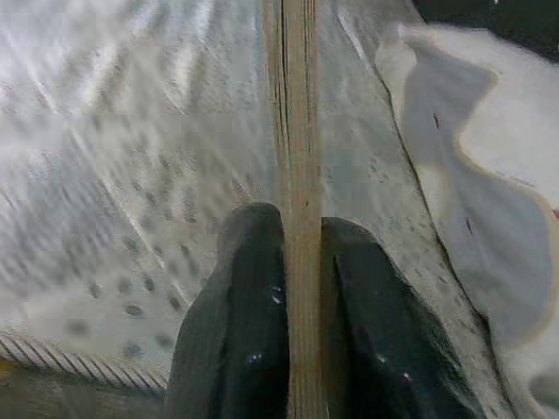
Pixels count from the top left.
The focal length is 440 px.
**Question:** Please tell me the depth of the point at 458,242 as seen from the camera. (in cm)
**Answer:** Approx. 43.6 cm

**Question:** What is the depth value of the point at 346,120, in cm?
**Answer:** Approx. 52.9 cm

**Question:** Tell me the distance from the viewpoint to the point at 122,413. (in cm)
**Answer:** Approx. 20.5 cm

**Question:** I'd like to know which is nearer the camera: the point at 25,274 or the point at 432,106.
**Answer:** The point at 25,274

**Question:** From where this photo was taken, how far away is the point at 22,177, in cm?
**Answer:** Approx. 23.7 cm

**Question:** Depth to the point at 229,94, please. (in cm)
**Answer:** Approx. 41.0 cm

